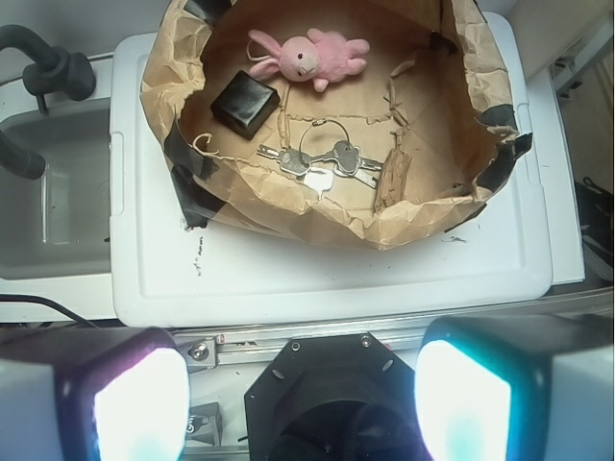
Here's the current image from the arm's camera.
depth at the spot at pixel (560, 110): 292 mm.
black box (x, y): (245, 102)
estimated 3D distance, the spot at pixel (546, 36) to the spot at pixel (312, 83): 220 mm.
